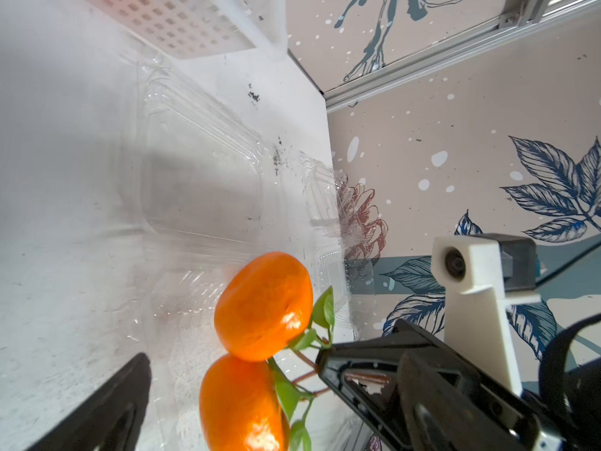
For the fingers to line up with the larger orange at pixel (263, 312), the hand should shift 0.2 inches left.
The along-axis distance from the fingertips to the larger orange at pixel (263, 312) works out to 1.5 inches.
